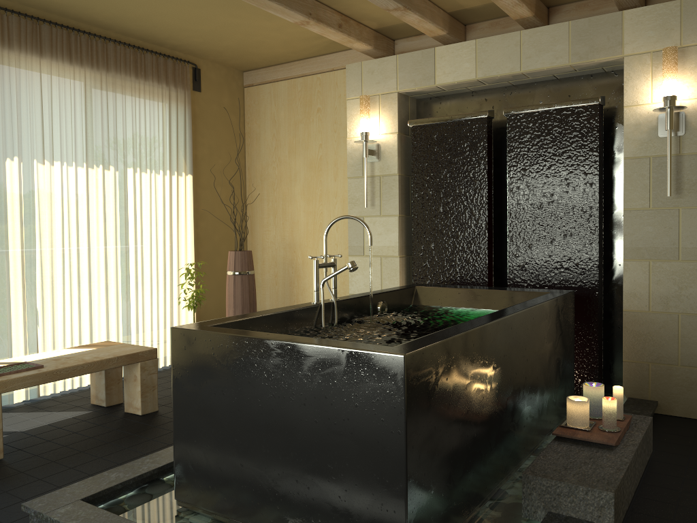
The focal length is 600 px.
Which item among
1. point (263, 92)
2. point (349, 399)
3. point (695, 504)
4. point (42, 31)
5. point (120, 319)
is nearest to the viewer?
point (349, 399)

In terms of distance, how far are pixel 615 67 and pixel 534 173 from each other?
2.73ft

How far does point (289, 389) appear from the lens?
6.87 ft

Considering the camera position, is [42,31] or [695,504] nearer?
[695,504]

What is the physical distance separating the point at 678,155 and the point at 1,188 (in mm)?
4178

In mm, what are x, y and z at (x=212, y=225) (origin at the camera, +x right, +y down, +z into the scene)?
(-1237, -241, 5470)

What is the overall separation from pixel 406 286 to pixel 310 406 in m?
2.05

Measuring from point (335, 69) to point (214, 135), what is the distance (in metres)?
1.25

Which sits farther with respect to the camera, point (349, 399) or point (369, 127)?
point (369, 127)

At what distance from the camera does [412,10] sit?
3833mm

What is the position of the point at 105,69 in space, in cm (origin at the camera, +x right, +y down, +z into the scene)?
(-181, -136, 451)

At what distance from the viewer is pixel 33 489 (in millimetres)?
2678

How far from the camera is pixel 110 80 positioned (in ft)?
14.9

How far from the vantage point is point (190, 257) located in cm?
521

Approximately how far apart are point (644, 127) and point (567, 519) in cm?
243

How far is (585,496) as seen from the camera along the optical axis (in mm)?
2160

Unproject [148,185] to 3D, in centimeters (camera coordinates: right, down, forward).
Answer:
(-161, -54, 486)

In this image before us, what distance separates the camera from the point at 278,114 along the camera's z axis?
18.3ft

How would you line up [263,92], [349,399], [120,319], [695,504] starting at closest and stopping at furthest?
[349,399]
[695,504]
[120,319]
[263,92]

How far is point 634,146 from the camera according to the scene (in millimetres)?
3632

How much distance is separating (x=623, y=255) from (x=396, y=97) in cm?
195

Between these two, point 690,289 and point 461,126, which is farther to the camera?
point 461,126

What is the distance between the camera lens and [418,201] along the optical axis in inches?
176
